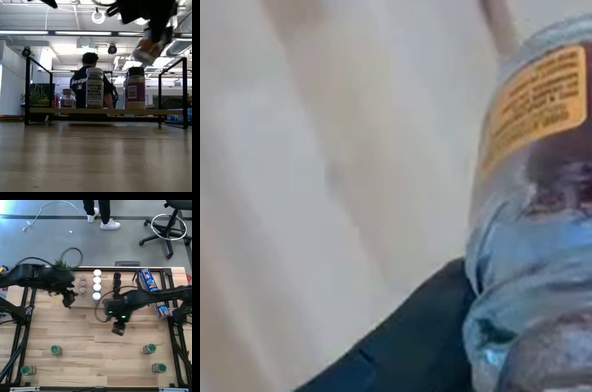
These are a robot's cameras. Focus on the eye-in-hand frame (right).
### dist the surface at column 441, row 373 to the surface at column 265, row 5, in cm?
25.4 cm

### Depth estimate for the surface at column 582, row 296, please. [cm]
6.9 cm

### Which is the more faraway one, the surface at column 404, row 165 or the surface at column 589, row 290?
the surface at column 404, row 165

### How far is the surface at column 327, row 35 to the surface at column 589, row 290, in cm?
23.8 cm

